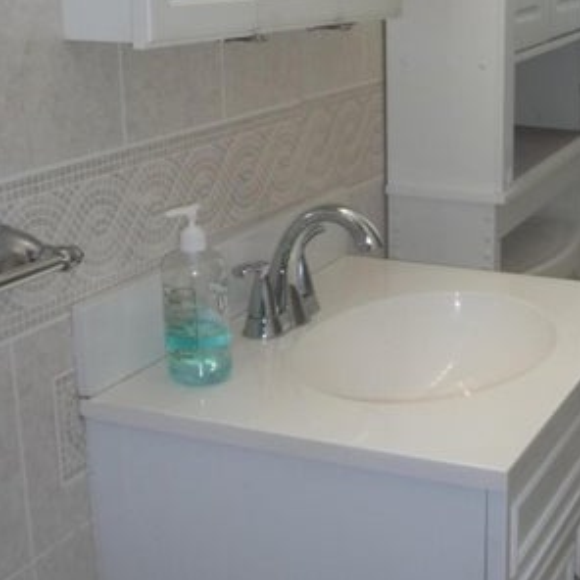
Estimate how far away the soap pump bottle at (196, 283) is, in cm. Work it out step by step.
Endpoints: (187, 204), (203, 386)
Real size: about 19.5 cm
Size in pixels = sqrt((203 - 187)^2 + (386 - 204)^2) = 183 px
Focal length: about 1200 px
Depth = focal length * real size / size in pixels = 1200 * 19.5 / 183 = 127.9 cm
